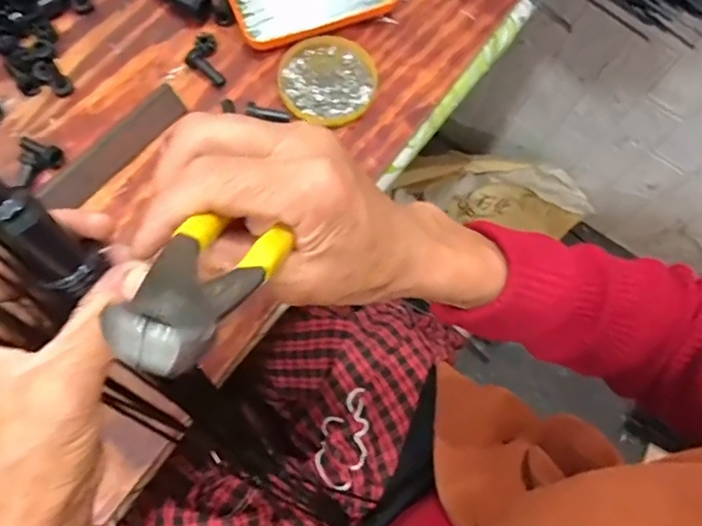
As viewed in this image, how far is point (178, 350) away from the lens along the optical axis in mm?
142

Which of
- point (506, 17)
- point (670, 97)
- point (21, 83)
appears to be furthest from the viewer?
point (670, 97)

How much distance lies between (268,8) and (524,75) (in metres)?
0.73

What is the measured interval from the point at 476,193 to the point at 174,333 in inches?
44.17

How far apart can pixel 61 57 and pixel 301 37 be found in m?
0.21

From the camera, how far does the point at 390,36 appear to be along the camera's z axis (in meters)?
0.50

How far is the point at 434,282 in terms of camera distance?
0.863 feet

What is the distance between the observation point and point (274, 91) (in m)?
0.47

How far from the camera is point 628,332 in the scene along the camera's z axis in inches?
12.24

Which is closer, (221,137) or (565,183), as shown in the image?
(221,137)

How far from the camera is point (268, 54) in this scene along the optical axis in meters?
0.48

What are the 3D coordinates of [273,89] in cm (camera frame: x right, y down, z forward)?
(-6.8, -15.1, 47.1)

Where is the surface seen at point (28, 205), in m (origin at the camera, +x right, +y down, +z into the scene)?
(-0.117, -0.021, 0.194)

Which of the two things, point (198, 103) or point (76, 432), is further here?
point (198, 103)

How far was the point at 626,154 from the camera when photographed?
1.03m

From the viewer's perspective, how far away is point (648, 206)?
3.625ft

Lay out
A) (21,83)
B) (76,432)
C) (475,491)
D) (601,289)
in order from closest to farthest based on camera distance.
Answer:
1. (76,432)
2. (601,289)
3. (475,491)
4. (21,83)

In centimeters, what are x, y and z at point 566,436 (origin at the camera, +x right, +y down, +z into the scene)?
(17.0, 13.8, 43.8)

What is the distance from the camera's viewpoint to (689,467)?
0.20 metres

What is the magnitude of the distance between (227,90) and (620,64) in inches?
29.43

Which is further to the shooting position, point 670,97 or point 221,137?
point 670,97

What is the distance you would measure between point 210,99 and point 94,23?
0.14m

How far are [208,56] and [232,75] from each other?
0.03 m
